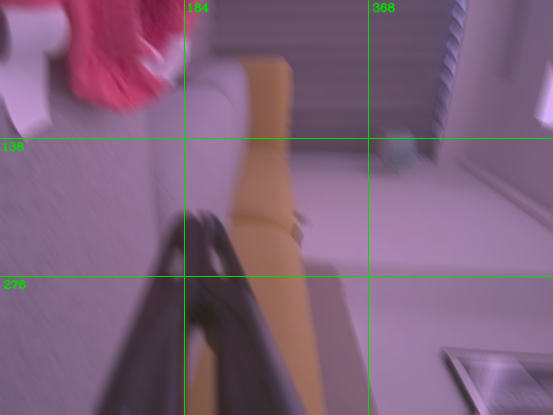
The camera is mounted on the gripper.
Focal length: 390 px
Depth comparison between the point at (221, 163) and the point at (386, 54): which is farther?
The point at (386, 54) is more distant.
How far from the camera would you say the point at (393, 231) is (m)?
Somewhere near 2.54 metres.
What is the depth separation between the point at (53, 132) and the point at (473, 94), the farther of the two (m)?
3.58 metres, approximately.
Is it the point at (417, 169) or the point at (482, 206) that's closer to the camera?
The nearer one is the point at (482, 206).
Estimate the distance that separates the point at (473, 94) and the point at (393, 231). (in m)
Roughly 1.94 metres in a straight line.
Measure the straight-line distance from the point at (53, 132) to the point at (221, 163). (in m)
I'd say 0.96 metres.
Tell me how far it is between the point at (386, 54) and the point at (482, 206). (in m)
approx 1.53 metres
